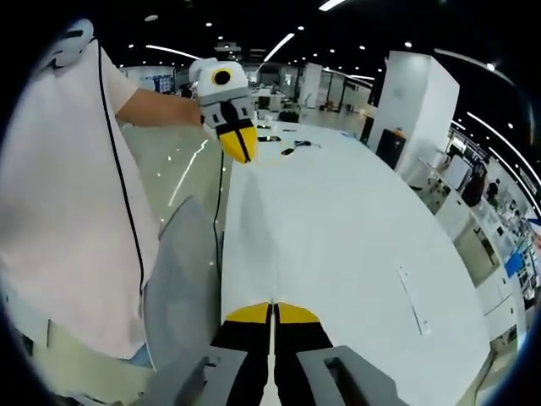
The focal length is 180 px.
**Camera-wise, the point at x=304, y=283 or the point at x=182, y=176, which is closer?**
The point at x=304, y=283.

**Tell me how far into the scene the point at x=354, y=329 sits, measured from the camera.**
About 36.0cm.

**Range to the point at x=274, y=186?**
About 75.9cm.

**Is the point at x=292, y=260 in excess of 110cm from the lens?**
No.

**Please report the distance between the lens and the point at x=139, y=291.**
About 22.1cm.

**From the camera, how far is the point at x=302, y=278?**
About 46.5cm.

